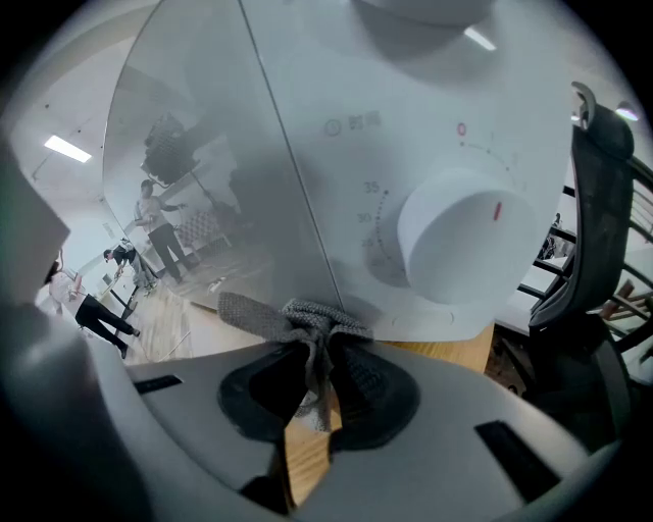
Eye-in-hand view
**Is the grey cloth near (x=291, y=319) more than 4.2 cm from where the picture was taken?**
Yes

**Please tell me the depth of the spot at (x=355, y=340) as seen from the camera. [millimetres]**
Estimated at 94 mm.

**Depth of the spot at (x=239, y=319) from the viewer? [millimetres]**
Close to 84 mm.

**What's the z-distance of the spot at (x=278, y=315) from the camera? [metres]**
0.096 m.

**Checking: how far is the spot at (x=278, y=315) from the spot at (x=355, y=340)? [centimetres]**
5.4 cm or so.

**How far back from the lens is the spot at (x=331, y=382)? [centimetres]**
Roughly 9.9 cm.

